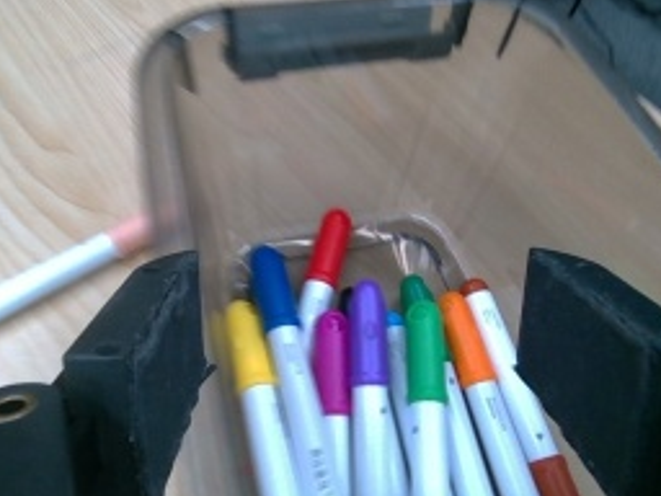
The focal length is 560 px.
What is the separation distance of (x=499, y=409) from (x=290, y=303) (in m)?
0.102

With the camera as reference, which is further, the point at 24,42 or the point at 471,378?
the point at 24,42

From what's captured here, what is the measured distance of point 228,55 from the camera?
0.675 ft

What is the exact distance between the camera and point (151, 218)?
150 mm

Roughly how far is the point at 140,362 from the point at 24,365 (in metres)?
0.220

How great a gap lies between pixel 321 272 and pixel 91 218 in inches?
5.10

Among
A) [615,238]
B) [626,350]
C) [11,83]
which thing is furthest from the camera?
[11,83]

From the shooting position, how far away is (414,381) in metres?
0.239

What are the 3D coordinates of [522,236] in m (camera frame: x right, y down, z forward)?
(0.089, -0.005, 0.262)

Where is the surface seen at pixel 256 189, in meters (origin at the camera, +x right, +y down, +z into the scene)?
(-0.036, -0.028, 0.270)

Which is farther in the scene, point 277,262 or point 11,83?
point 11,83

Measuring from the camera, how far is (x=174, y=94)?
180 millimetres

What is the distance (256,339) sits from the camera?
0.240 metres

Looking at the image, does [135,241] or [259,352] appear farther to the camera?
[135,241]

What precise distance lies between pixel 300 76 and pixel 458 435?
16.2 cm

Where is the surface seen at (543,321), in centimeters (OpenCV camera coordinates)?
(3.5, 1.2, 9.3)

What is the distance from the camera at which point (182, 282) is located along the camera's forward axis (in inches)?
3.43

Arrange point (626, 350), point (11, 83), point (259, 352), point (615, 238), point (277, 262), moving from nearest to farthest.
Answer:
1. point (626, 350)
2. point (615, 238)
3. point (259, 352)
4. point (277, 262)
5. point (11, 83)

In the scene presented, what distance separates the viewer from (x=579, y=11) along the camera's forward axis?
153.1 cm

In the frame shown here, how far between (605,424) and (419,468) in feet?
0.523

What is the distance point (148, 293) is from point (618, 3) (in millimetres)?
1826

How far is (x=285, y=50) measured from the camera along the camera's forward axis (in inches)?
8.38

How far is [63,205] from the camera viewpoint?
0.298 meters
